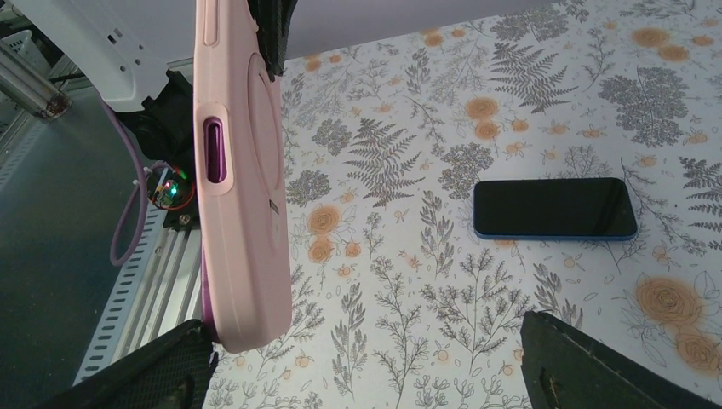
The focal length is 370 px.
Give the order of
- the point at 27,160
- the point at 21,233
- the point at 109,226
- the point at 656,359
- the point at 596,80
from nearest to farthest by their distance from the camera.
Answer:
1. the point at 656,359
2. the point at 596,80
3. the point at 109,226
4. the point at 21,233
5. the point at 27,160

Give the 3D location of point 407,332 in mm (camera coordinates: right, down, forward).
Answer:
(43, 119, 347)

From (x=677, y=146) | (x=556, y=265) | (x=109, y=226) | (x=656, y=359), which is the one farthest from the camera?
(x=109, y=226)

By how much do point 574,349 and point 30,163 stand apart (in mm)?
898

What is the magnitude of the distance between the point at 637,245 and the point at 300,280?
0.335m

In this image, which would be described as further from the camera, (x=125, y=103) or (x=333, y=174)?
(x=333, y=174)

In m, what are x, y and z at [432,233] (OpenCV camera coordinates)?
(0.076, 0.028, 0.398)

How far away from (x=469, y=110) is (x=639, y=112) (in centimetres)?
19.0

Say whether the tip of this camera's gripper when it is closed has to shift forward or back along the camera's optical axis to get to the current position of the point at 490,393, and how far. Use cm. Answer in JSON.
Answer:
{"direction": "forward", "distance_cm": 20.9}

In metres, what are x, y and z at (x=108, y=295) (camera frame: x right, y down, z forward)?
(-0.320, 0.110, 0.456)

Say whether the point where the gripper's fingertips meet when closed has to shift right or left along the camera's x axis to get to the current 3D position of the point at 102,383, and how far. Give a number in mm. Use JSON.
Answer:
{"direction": "left", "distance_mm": 47}

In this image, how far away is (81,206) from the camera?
0.564 m

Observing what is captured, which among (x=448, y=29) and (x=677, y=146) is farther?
(x=448, y=29)

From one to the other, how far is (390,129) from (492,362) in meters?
0.312

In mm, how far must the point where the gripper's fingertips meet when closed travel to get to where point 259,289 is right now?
31

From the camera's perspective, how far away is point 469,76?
20.32 inches

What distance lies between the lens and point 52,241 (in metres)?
0.536

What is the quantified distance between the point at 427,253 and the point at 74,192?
1.895 ft

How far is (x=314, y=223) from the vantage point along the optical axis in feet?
1.454

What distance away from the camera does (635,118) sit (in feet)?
1.356

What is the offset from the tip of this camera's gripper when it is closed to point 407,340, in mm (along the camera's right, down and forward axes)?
(40, 91, 248)

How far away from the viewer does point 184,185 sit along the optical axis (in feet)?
1.647

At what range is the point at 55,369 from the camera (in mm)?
416

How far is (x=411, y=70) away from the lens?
555 mm

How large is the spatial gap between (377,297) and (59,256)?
1.543 ft

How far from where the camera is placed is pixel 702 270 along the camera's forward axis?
314mm

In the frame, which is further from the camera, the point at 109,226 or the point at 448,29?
the point at 448,29
